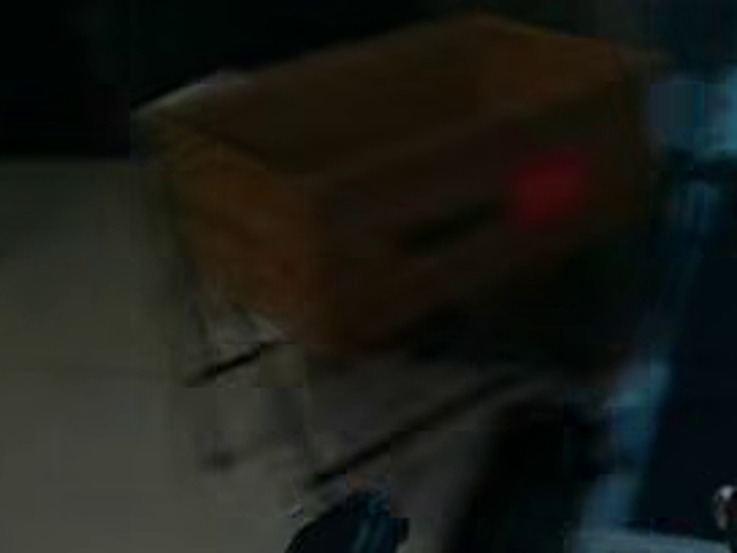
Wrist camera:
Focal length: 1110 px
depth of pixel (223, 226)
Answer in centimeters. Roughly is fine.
100 cm

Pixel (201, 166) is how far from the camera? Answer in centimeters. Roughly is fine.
100 cm

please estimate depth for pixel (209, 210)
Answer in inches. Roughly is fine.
40 in

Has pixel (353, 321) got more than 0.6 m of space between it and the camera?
yep

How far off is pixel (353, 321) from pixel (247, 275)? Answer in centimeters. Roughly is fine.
10 cm

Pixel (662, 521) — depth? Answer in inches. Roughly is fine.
49 in

